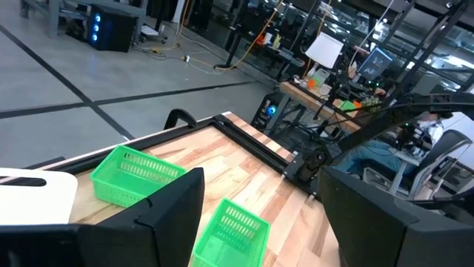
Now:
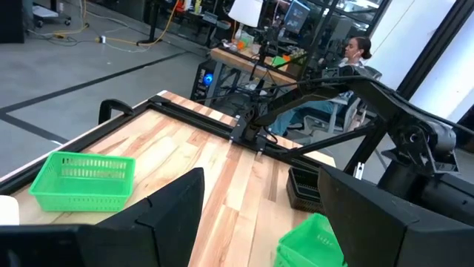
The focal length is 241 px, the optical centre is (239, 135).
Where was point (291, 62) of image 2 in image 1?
[361, 109]
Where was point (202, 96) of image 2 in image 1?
[262, 125]
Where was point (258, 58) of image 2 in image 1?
[326, 99]
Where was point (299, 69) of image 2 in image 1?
[370, 117]
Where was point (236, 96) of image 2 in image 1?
[296, 132]
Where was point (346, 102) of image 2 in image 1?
[418, 163]
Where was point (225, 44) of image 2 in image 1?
[296, 80]
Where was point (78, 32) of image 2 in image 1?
[169, 49]
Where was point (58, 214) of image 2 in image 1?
[107, 204]
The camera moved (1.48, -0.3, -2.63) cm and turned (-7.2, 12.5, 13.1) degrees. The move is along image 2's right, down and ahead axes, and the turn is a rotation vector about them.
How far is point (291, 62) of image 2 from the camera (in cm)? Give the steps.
Match in image 1: (361, 109)
Lens distortion: small
Without the rotation = (361, 109) rotated by (7.2, -12.5, -13.1) degrees = (292, 61)
Parallax in x = 292 − 291 = 1 px, too small to triangulate
Estimated depth ≈ 223.4 cm
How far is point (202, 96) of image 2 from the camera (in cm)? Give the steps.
Match in image 1: (262, 125)
Lens distortion: small
Without the rotation = (262, 125) rotated by (7.2, -12.5, -13.1) degrees = (203, 95)
Parallax in x = 203 − 202 = 1 px, too small to triangulate
Estimated depth ≈ 305.2 cm
